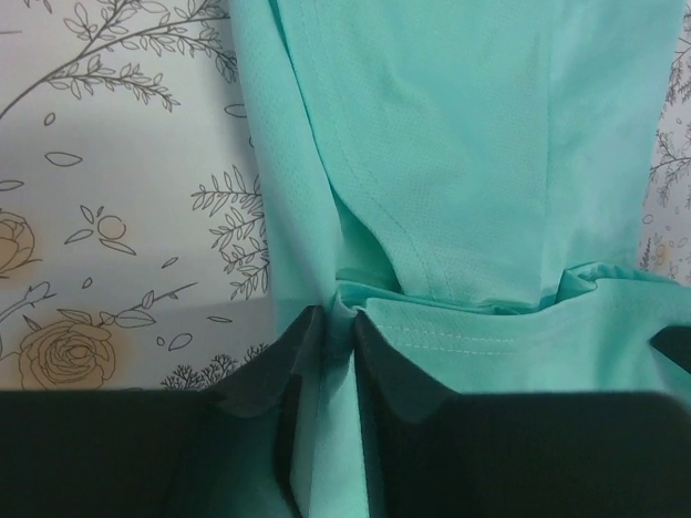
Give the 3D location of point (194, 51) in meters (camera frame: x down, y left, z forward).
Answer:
(-0.065, 0.048, 0.136)

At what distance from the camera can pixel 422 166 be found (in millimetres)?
176

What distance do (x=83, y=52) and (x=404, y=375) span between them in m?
0.126

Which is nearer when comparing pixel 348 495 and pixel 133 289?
pixel 133 289

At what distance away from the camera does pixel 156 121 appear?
0.441ft

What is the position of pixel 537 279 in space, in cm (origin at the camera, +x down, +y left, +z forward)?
(0.9, -8.6, 19.4)

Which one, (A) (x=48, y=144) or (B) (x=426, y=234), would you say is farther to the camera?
(B) (x=426, y=234)

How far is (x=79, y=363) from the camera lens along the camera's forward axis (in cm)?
13.5

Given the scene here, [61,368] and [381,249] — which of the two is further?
[381,249]

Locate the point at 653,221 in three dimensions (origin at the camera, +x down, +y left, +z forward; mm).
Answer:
(-22, -187, 263)

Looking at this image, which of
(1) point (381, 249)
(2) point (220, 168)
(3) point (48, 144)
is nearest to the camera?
(3) point (48, 144)

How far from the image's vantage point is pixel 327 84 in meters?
0.158

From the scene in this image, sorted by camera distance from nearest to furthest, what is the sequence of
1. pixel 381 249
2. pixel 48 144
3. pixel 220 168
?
pixel 48 144, pixel 220 168, pixel 381 249

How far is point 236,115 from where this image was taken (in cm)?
14.5

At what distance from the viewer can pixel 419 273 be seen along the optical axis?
170 millimetres

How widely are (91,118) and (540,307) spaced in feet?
0.638

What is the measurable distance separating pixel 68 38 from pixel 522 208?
6.94 inches

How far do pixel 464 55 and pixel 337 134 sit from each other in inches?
2.58

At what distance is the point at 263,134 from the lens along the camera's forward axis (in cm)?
14.0

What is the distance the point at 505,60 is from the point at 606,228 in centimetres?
10.4

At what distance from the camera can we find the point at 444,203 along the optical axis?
0.589 feet

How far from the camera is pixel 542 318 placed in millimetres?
198

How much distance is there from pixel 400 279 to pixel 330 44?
3.52 inches
